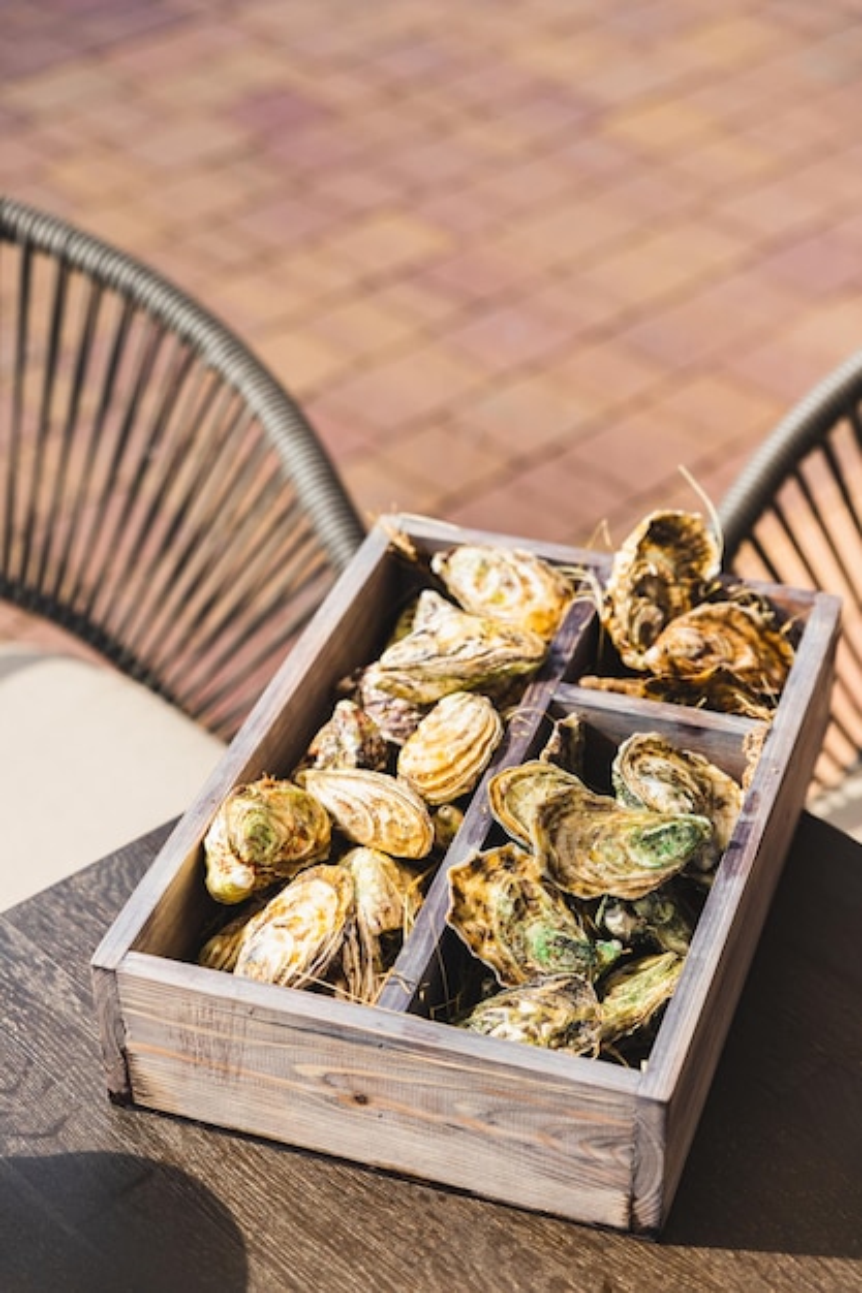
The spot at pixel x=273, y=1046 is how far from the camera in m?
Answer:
roughly 1.27 metres
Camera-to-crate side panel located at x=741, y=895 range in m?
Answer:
roughly 1.31 metres
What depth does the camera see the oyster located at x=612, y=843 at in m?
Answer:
roughly 1.30 metres
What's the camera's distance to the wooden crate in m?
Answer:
roughly 1.24 metres
